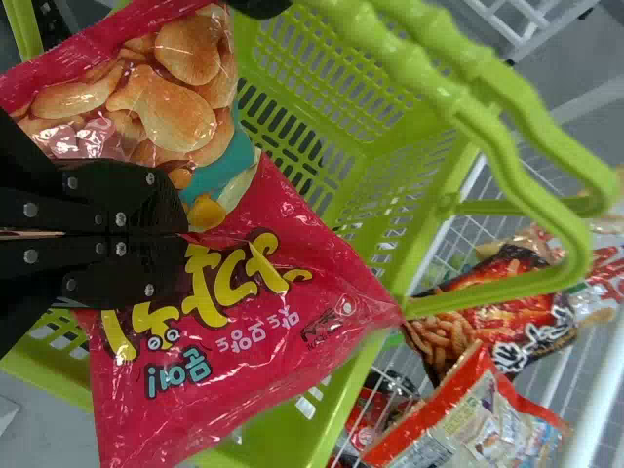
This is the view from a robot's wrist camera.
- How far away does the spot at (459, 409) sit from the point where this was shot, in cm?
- 39.2 cm
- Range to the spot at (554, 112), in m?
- 0.454 m
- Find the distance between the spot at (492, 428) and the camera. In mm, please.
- 399 mm
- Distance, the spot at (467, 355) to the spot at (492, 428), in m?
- 0.084 m
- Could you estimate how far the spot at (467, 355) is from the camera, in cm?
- 39.5 cm
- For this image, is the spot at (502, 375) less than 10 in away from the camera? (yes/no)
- no
